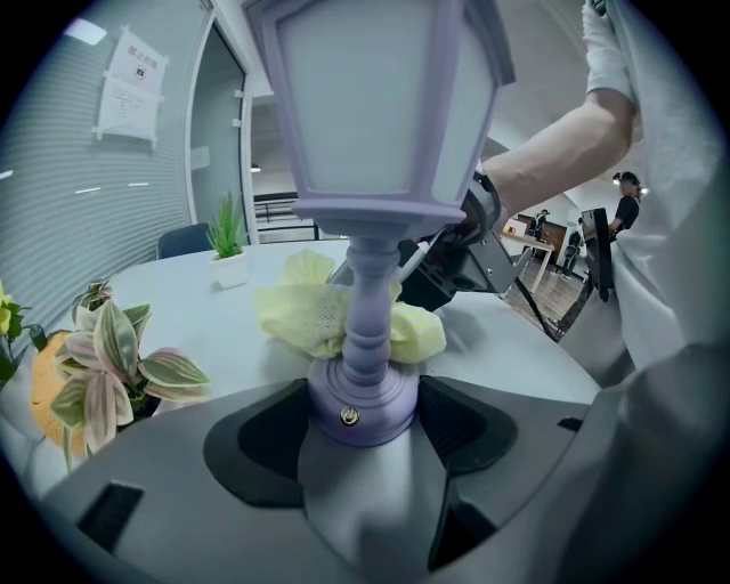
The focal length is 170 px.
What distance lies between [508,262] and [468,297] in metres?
0.143

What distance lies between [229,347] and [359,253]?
0.154 meters

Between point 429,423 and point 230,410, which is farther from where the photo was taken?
point 429,423

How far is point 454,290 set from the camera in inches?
5.75

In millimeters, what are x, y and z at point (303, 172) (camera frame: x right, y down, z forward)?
(-16, -31, 38)

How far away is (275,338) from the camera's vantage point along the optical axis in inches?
5.71

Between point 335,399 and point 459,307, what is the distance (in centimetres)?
19.6

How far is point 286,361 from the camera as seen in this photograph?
0.126 m

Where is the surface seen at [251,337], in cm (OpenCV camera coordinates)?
(-10.6, 4.2, 14.3)

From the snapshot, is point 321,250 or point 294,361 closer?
point 294,361

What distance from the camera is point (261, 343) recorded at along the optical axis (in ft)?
0.450

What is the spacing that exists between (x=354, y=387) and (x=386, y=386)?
1.7cm

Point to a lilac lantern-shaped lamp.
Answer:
(378, 137)

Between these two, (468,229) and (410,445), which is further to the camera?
(468,229)

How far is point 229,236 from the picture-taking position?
0.195 metres

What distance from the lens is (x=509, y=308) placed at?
0.705 ft

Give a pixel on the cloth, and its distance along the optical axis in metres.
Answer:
[299, 314], 0.096 metres

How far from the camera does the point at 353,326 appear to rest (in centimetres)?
6.7

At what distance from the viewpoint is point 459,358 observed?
5.40 inches
